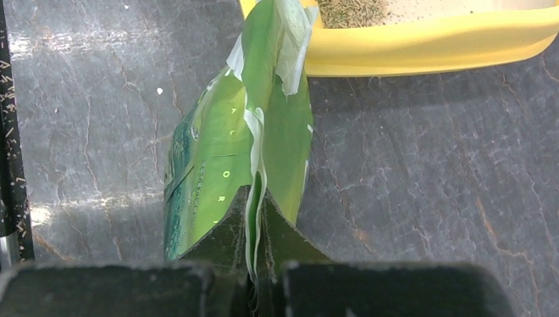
Could you check if the spot at pixel (225, 39) is closer to the camera than 0.3 m?
Answer: no
Which is nearer to the camera, would you say: the spot at pixel (484, 254) or the spot at pixel (127, 161)?
Answer: spot at pixel (127, 161)
Camera-to-spot at pixel (159, 92) range, in meters? Digits only.
Answer: 0.400
